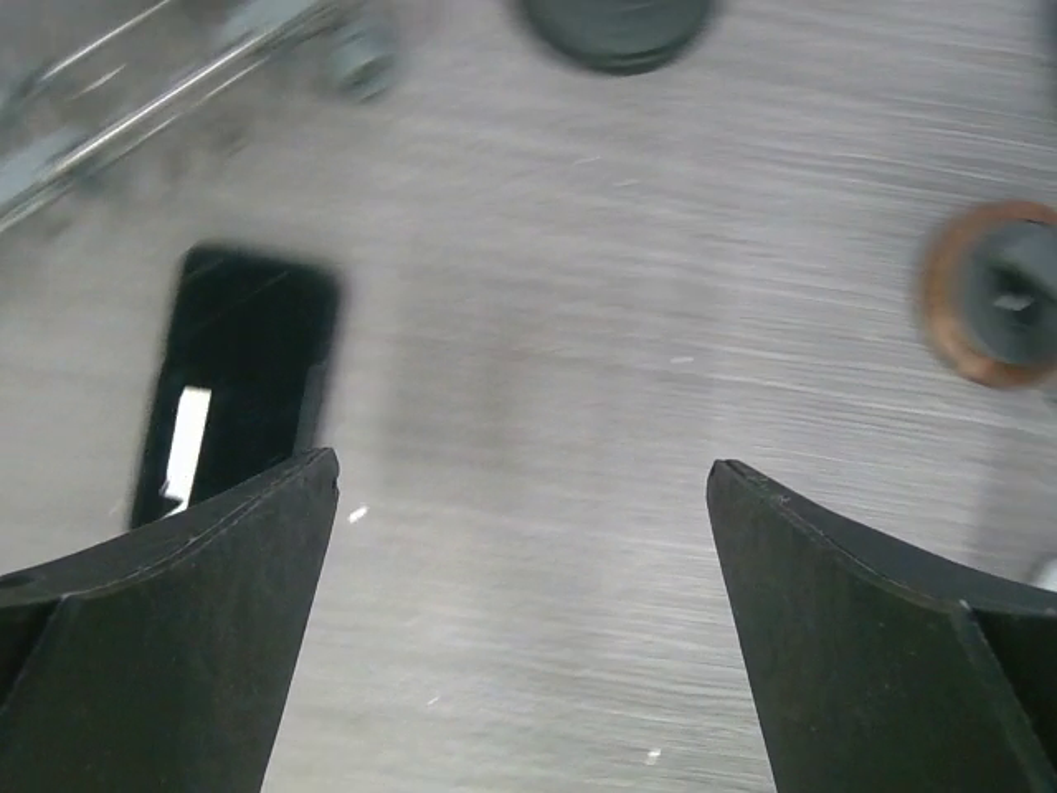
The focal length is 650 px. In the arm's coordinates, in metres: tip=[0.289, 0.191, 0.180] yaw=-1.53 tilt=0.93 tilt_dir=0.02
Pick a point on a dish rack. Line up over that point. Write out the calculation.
Dish rack: at (42, 108)
Where the gripper would land: (517, 452)
Gap right in the picture ≈ -0.205 m
Gap up in the picture ≈ 0.146 m
Picture right, in the arm's axes = (cos(yaw), sin(yaw)) = (cos(-1.53), sin(-1.53)) = (0.041, -0.999)
Picture up, in the arm's axes = (-sin(yaw), cos(yaw)) = (0.999, 0.041)
Move = gap right * picture right + gap up * picture up = -0.205 * (0.041, -0.999) + 0.146 * (0.999, 0.041) = (0.137, 0.211) m
Goal = tip + move = (0.289, 0.191) + (0.137, 0.211) = (0.426, 0.402) m
Length of the move = sqrt(0.137^2 + 0.211^2) = 0.252 m
Lined up already (within 0.02 m)? 0.252 >= 0.02, so no
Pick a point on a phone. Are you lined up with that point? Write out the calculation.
Phone: at (240, 392)
Where the gripper would land: (517, 452)
Gap right in the picture ≈ -0.127 m
Gap up in the picture ≈ 0.026 m
Picture right, in the arm's axes = (cos(yaw), sin(yaw)) = (cos(-1.53), sin(-1.53)) = (0.041, -0.999)
Picture up, in the arm's axes = (-sin(yaw), cos(yaw)) = (0.999, 0.041)
Move = gap right * picture right + gap up * picture up = -0.127 * (0.041, -0.999) + 0.026 * (0.999, 0.041) = (0.021, 0.128) m
Goal = tip + move = (0.289, 0.191) + (0.021, 0.128) = (0.310, 0.319) m
Length of the move = sqrt(0.021^2 + 0.128^2) = 0.130 m
Lined up (within 0.02 m)? 0.130 >= 0.02, so no
